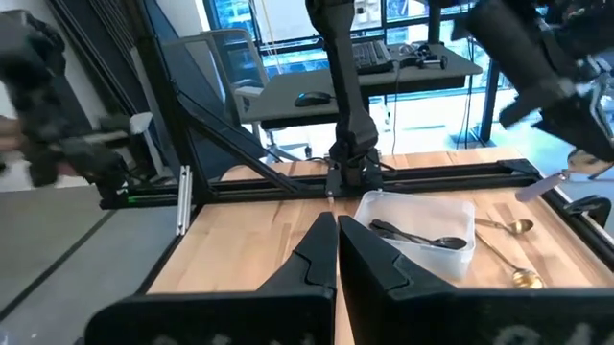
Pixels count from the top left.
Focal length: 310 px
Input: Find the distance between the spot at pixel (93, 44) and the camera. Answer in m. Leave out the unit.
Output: 2.36
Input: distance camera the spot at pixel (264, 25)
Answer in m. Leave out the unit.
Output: 3.01
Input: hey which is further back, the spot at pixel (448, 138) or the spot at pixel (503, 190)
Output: spot at pixel (448, 138)
